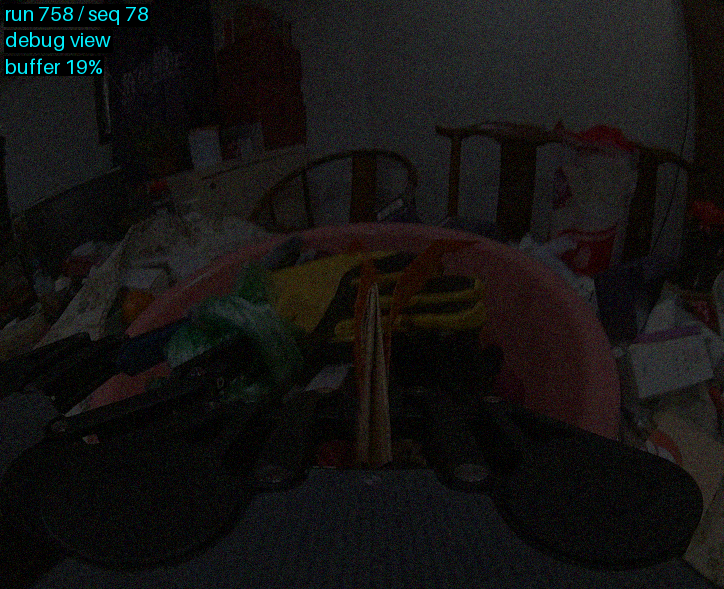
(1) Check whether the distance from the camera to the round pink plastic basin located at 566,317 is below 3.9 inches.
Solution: no
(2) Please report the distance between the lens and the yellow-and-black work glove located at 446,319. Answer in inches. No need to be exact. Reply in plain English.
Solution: Approximately 6 inches.
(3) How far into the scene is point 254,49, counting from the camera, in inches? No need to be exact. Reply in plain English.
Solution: Close to 42 inches.
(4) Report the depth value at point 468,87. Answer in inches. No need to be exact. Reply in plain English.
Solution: That's 42 inches.
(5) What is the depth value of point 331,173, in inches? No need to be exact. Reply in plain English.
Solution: Around 59 inches.
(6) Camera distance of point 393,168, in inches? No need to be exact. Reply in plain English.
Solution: It's 53 inches away.
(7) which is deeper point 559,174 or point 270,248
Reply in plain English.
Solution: point 559,174
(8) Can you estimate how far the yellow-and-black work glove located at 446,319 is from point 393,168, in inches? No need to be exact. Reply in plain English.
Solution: Approximately 51 inches.
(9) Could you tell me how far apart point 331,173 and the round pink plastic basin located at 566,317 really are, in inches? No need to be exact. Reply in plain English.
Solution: Roughly 58 inches in a straight line.
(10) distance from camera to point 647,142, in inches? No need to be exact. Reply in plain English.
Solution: The camera is 34 inches from point 647,142.
